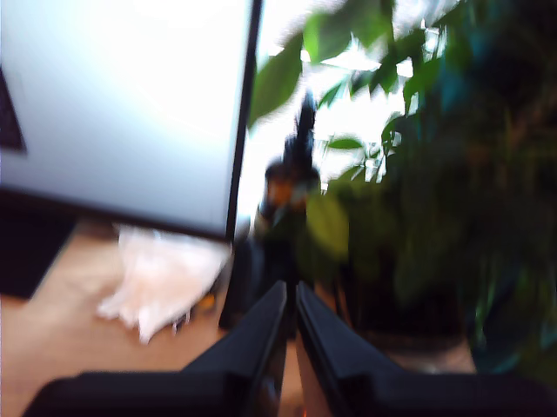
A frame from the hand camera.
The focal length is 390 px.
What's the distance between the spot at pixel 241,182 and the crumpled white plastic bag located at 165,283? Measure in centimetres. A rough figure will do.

approx 16 centimetres

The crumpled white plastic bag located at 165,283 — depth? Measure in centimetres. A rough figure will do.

39 centimetres or so.

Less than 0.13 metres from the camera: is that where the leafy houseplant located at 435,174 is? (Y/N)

N

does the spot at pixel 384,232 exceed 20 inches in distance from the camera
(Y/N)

N

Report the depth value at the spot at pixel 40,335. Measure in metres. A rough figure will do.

0.37 metres or so.

